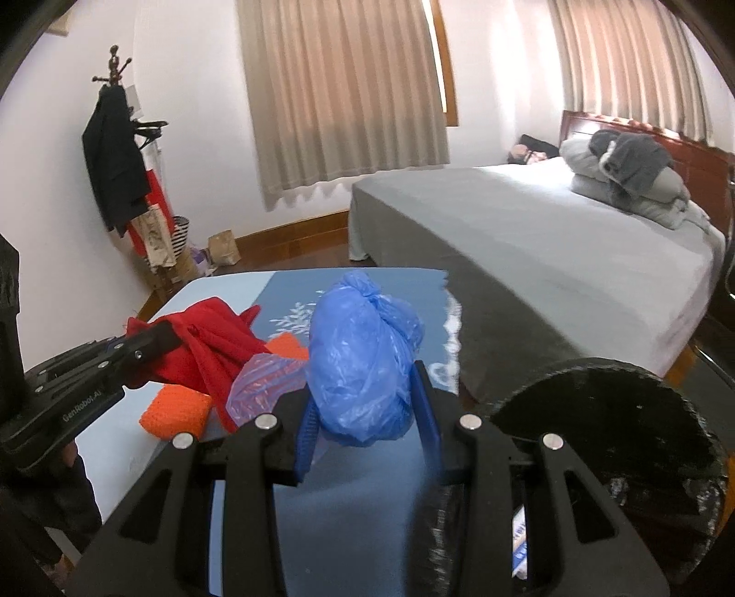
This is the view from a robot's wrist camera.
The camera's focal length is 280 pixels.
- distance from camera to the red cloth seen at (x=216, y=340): 0.16 meters.
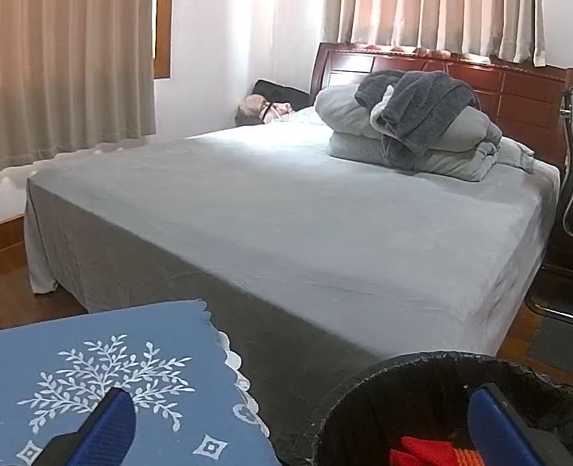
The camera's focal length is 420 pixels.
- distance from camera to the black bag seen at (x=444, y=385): 0.44 meters.
